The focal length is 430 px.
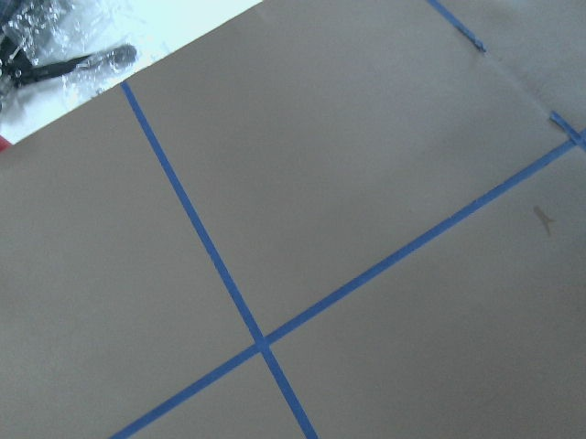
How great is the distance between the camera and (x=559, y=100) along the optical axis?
481 millimetres

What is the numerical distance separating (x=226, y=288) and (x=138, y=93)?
0.301 meters

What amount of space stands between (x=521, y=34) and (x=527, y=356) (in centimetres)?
38.1

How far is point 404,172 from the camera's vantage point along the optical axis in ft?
1.564

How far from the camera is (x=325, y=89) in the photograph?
0.531 meters

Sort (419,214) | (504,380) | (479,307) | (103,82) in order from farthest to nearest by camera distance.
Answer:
(103,82) > (419,214) > (479,307) > (504,380)

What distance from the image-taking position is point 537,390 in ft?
1.249

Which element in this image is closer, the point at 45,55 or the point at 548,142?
the point at 548,142

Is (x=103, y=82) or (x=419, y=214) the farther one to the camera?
(x=103, y=82)

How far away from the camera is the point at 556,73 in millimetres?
494

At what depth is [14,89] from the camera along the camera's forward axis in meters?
0.705

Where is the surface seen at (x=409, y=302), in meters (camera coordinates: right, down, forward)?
(0.116, 0.080, 0.424)

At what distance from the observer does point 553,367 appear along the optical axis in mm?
386

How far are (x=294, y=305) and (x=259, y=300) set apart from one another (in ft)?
0.122

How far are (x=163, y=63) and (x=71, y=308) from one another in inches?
13.36

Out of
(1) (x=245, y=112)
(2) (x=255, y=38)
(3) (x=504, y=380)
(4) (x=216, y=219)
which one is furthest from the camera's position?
(2) (x=255, y=38)

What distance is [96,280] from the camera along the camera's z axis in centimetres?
48.0

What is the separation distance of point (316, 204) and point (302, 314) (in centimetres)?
12.3

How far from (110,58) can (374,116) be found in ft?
1.545

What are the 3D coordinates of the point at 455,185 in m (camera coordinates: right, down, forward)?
(0.176, -0.040, 0.463)

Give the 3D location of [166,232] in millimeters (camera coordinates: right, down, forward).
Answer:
(-146, 12, 490)

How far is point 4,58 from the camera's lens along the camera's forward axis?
0.686 meters

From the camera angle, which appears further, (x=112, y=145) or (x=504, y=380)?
(x=112, y=145)
